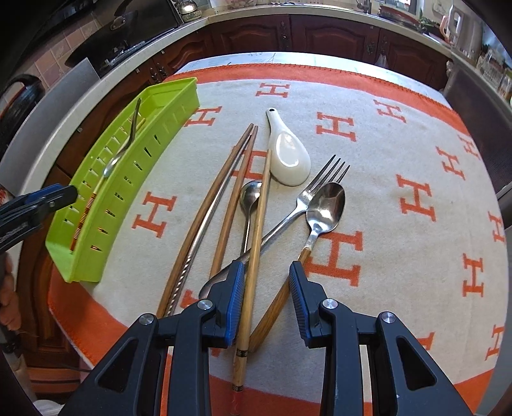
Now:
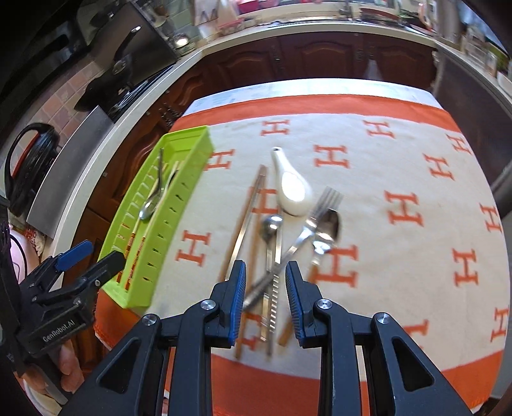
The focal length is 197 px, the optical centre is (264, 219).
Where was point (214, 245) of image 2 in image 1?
[178, 212]
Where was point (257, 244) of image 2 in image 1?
[233, 214]
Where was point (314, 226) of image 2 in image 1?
[312, 201]
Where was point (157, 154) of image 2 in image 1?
[135, 106]
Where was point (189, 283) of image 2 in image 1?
[144, 257]
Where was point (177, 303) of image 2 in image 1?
[129, 281]
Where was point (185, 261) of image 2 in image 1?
[142, 229]
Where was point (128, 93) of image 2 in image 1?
[122, 51]
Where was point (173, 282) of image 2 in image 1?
[126, 254]
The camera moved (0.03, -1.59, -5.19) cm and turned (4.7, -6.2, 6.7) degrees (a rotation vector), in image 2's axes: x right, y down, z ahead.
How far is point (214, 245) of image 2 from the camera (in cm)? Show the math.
Same point in image 1: (178, 212)
Lens distortion: too large to triangulate
Depth: about 23.7 cm
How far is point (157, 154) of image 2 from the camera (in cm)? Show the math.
Same point in image 1: (135, 106)
Lens distortion: too large to triangulate
Depth: about 32.2 cm
